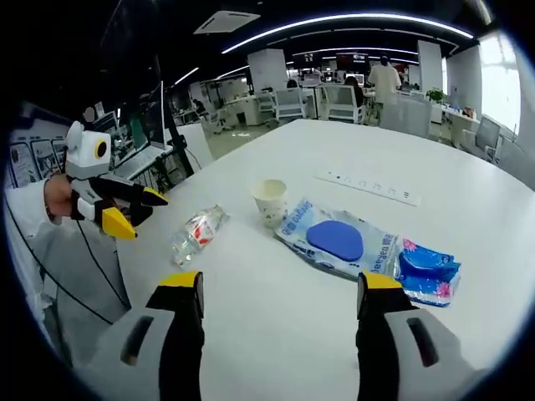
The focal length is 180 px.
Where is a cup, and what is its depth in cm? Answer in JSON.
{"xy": [268, 192], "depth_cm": 36.4}
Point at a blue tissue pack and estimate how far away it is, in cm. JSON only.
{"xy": [335, 240], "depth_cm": 29.5}
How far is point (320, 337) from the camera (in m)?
0.176
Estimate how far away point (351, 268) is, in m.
0.243
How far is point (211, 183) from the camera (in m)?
0.570
